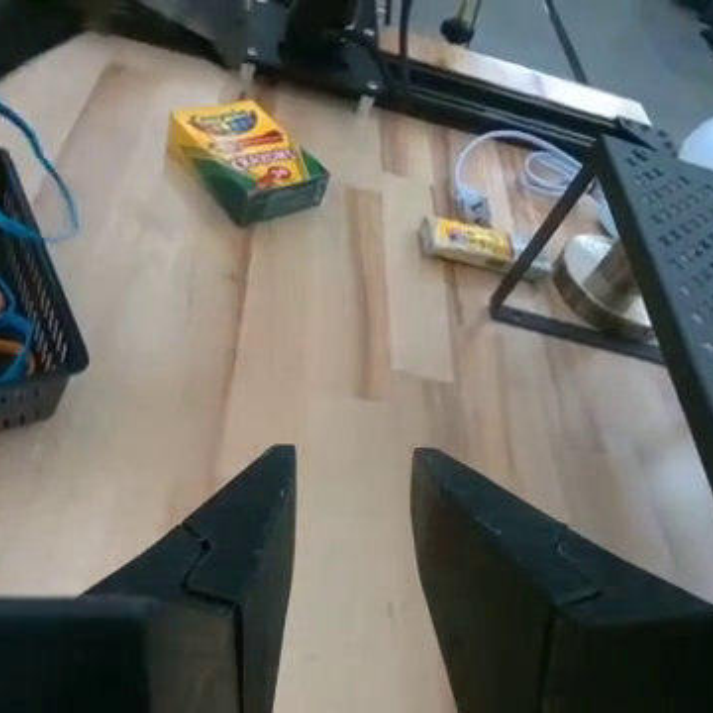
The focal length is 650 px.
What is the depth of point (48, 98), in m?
0.46
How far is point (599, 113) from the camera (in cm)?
67.9
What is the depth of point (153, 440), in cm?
31.6
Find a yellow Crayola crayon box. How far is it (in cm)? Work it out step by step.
Location: (264, 177)
Edges: (194, 109), (295, 210)
Size in pixels = sqrt((295 - 194)^2 + (210 - 109)^2) = 143 px
Physical size: about 10.3 cm
Distance from the camera = focal length * physical size / size in pixels = 650 * 10.3 / 143 = 46.8 cm
